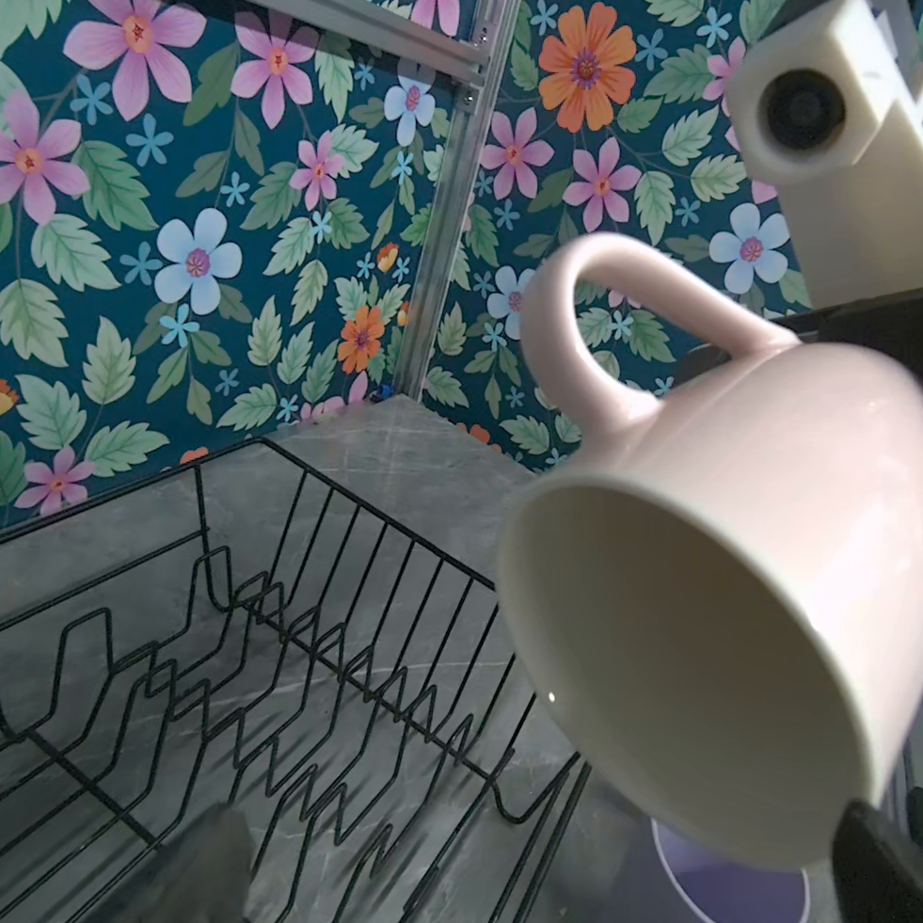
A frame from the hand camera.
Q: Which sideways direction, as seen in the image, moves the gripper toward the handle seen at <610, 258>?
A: Right
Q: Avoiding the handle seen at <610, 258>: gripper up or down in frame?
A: Down
